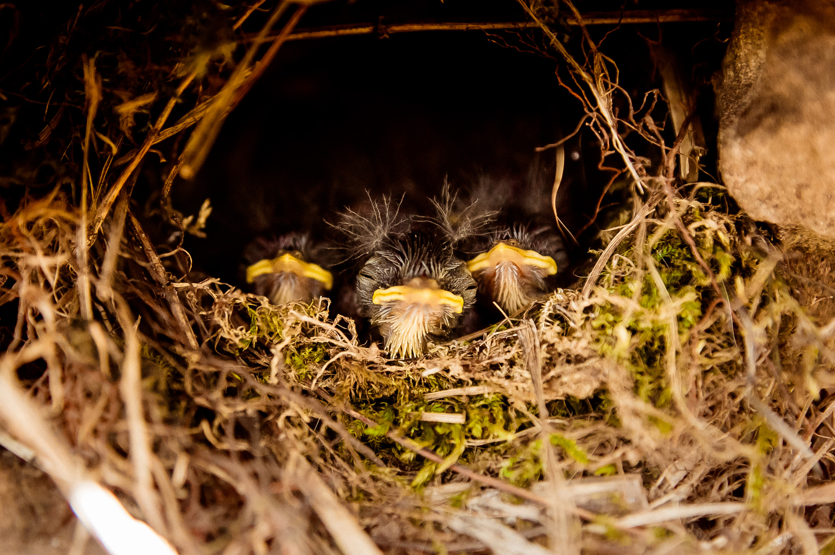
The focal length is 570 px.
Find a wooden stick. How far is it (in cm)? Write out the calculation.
Pixel: (514, 26)
Edge pixels: (264, 39), (732, 12)
Size in pixels = √((732 − 264)² + (39 − 12)²) = 469 px
Actual size ≈ 7.0 cm
Depth = focal length × actual size / size in pixels = 570 × 7.0 / 469 = 8.5 cm
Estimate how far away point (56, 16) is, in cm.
7.5
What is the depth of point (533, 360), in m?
0.073
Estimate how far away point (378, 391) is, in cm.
8.1
